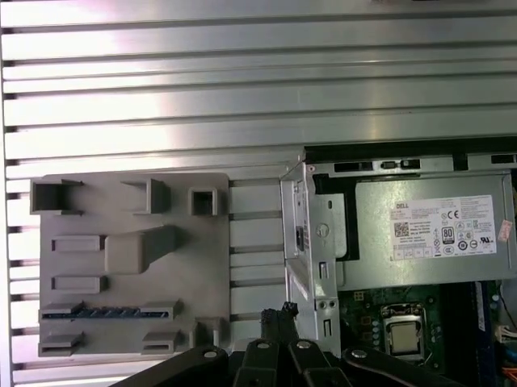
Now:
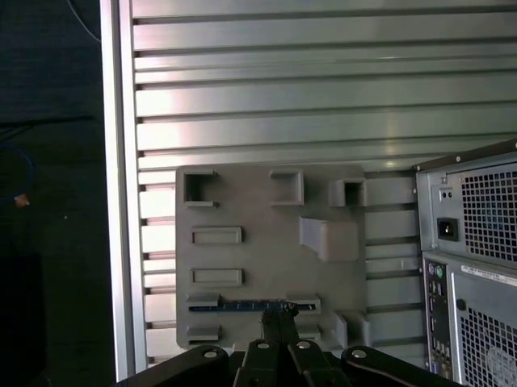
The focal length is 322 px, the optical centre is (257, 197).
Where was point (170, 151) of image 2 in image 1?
[38, 160]
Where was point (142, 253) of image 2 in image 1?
[9, 260]
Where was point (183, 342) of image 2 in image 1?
[40, 349]
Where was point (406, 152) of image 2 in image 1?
[274, 160]
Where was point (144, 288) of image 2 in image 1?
[10, 295]
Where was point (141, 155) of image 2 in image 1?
[12, 163]
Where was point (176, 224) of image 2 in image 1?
[41, 232]
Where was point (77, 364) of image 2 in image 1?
hidden
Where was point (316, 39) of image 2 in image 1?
[184, 47]
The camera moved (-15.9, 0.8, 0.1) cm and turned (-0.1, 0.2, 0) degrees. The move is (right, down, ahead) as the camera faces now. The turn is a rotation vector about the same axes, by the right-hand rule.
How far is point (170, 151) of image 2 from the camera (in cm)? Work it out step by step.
Same point in image 1: (38, 160)
Lens distortion: small
With the camera's turn undone = (38, 160) rotated by (0.1, -0.2, 0) degrees = (36, 159)
Disparity in x = 36 - 170 = -134 px
Pixels from centre = 36 - 257 = -221 px
Depth = (focal length * move right - pixels from centre * move ahead) / disparity = (322 * (-15.9) - (-221) * 0.1) / (-134) = (-5119.8 - (-22.1)) / (-134) = -5097.7 / (-134) = 38.0 cm
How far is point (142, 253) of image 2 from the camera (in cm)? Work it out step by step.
Same point in image 1: (9, 260)
Lens distortion: small
With the camera's turn undone = (9, 260) rotated by (0.1, -0.2, 0) degrees = (7, 260)
Disparity in x = 7 - 142 = -135 px
Pixels from centre = 7 - 257 = -250 px
Depth = (focal length * move right - pixels from centre * move ahead) / disparity = (322 * (-15.9) - (-250) * 0.1) / (-135) = (-5119.8 - (-25)) / (-135) = -5094.8 / (-135) = 37.7 cm
